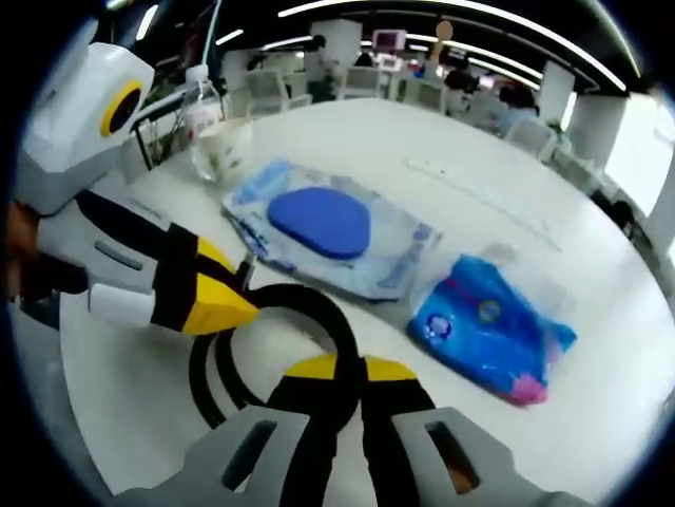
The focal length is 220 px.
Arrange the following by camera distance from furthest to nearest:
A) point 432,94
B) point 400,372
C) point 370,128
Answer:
1. point 432,94
2. point 370,128
3. point 400,372

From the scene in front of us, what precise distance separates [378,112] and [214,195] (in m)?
0.56

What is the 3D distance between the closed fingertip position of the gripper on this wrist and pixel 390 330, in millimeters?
30

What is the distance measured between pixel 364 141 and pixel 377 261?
0.31 meters

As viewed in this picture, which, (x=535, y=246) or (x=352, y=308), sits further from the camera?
(x=535, y=246)

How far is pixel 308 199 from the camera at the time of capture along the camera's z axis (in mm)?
220

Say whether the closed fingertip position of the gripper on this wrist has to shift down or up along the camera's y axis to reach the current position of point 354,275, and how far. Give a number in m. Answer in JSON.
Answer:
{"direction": "up", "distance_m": 0.042}

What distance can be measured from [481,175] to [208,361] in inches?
18.09

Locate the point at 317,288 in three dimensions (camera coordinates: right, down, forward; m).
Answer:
(-0.022, 0.024, 0.170)

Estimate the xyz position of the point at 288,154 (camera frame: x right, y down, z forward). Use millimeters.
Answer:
(-96, -167, 331)

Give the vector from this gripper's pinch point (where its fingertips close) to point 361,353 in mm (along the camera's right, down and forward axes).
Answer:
(-2, 8, 10)

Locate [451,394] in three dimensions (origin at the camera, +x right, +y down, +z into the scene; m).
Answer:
(0.070, 0.092, 0.118)

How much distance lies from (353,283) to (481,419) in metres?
0.14

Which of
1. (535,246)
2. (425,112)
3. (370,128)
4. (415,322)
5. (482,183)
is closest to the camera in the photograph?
(415,322)

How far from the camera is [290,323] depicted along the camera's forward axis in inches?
5.86

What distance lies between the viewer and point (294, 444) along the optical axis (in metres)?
0.04

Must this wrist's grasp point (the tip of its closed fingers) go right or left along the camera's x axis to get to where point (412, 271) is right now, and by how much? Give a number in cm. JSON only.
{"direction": "right", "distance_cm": 3.6}

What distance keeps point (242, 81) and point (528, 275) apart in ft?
7.83

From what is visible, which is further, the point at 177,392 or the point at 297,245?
the point at 297,245

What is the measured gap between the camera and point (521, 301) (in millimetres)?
124

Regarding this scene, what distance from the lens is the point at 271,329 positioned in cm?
14.5

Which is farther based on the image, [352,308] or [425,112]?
[425,112]

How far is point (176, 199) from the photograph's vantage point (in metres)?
0.25

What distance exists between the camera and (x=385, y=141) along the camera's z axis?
1.293ft

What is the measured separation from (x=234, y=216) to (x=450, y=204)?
0.832ft

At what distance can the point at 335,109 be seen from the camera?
1.913 ft

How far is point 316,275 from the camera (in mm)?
164
